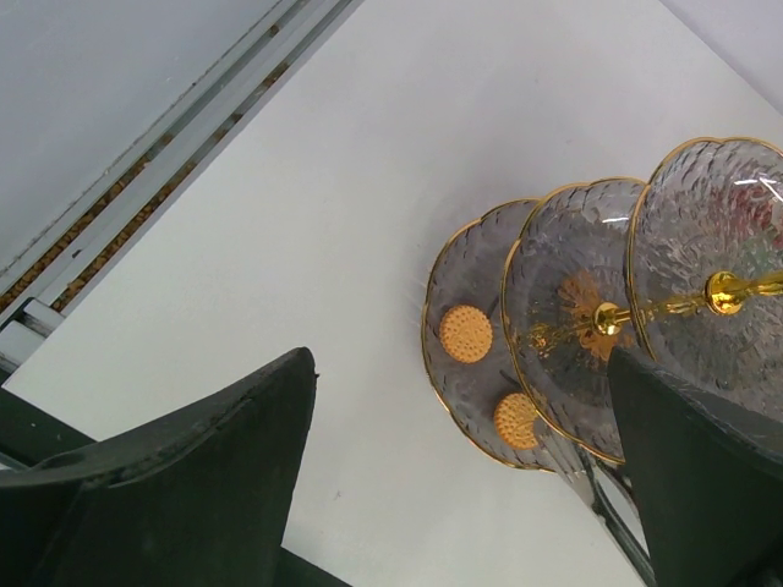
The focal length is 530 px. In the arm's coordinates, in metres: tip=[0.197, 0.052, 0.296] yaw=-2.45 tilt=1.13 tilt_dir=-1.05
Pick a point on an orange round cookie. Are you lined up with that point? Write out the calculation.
Orange round cookie: pixel (466, 330)
Where the gripper would land if lowered straight down: (342, 393)
Gap right in the picture ≈ 0.100 m
Gap up in the picture ≈ 0.053 m
Picture right, in the arm's axes = (cos(yaw), sin(yaw)) = (cos(-2.45), sin(-2.45)) = (-0.770, -0.638)
Picture up, in the arm's axes = (-sin(yaw), cos(yaw)) = (0.638, -0.770)
Move = gap right · picture right + gap up · picture up = 0.100 · (-0.770, -0.638) + 0.053 · (0.638, -0.770) = (-0.043, -0.105) m
New position = tip + move = (0.197, 0.052) + (-0.043, -0.105) = (0.154, -0.053) m
Distance to move = √((-0.043)² + (-0.105)²) = 0.113 m
Lined up (within 0.02 m)? 0.113 ≥ 0.02, so no
